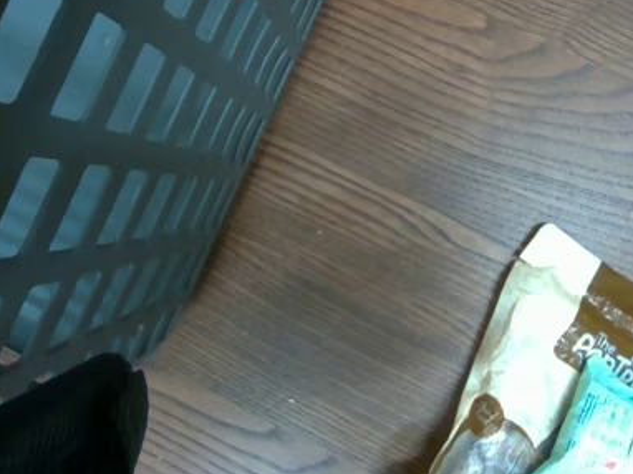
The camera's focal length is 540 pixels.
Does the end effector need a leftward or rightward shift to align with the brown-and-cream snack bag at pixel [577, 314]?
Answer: Right.
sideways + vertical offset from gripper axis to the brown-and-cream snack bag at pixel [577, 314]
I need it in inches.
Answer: Right 4.1 inches and down 4.9 inches.
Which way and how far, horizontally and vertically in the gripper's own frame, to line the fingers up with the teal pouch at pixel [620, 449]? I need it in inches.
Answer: Right 4.6 inches and down 6.6 inches.
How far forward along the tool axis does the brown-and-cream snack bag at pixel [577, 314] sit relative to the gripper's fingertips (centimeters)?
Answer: 17.7 centimeters.
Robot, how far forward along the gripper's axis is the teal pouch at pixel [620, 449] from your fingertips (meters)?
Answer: 0.121 meters.
